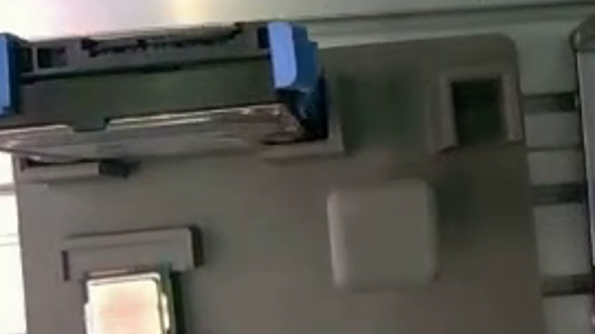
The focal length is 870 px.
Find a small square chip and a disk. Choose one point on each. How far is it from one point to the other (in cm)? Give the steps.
Small square chip: pixel (128, 313), depth ≈ 35.2 cm
Disk: pixel (106, 91), depth ≈ 22.2 cm
Difference in the image plane ≈ 8.6 cm
Depth difference = 35.2 - 22.2 = 13.0 cm
Total distance = sqrt(difference in the image plane^2 + depth difference^2) = sqrt(8.6^2 + 13.0^2) = 15.6 cm
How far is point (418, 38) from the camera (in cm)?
37.4
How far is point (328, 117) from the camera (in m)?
0.34
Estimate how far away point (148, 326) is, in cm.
35.2
